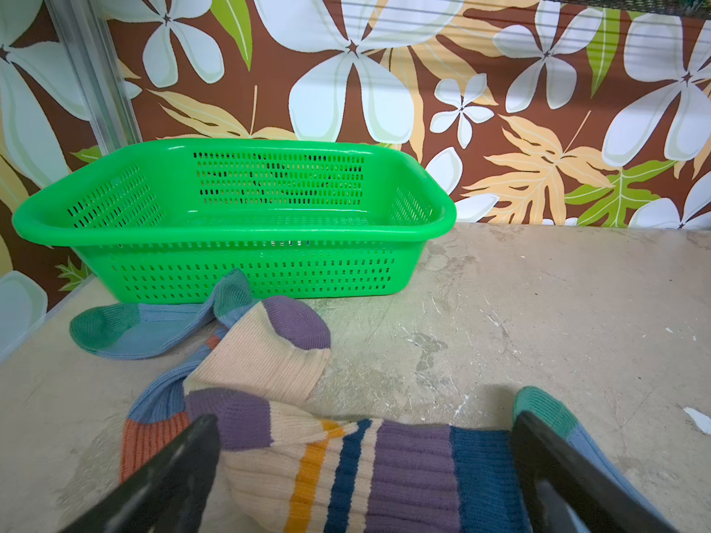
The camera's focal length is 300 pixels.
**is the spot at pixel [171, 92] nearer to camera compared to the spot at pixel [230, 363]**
no

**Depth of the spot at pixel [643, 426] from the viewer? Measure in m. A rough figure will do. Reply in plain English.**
The spot at pixel [643, 426] lies at roughly 0.22 m from the camera.

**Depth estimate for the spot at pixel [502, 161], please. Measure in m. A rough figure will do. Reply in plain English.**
The z-distance from the camera to the spot at pixel [502, 161] is 0.48 m.

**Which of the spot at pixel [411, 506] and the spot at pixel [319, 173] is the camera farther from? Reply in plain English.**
Of the spot at pixel [411, 506] and the spot at pixel [319, 173], the one sitting further away is the spot at pixel [319, 173].

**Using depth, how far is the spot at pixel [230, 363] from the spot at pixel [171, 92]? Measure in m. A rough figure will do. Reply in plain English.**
The segment joining the spot at pixel [230, 363] and the spot at pixel [171, 92] has a length of 0.39 m.

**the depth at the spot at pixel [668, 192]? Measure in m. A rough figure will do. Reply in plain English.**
The spot at pixel [668, 192] appears at a camera distance of 0.52 m.

